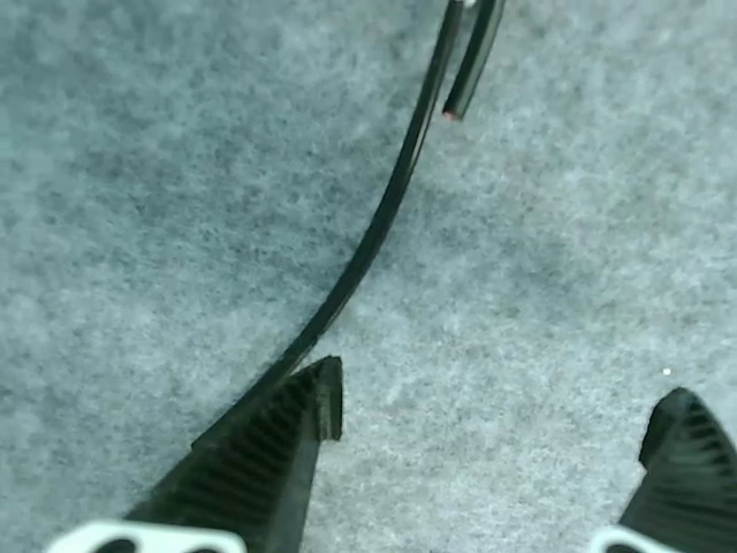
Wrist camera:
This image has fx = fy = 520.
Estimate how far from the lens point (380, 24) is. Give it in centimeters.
~11.6 centimeters.
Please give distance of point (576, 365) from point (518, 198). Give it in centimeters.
~4.8 centimeters.
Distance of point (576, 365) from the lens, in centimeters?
~14.0 centimeters.
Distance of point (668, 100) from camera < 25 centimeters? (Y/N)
Y.
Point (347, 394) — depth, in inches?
~5.4 inches.
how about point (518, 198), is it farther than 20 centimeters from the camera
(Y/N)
N.
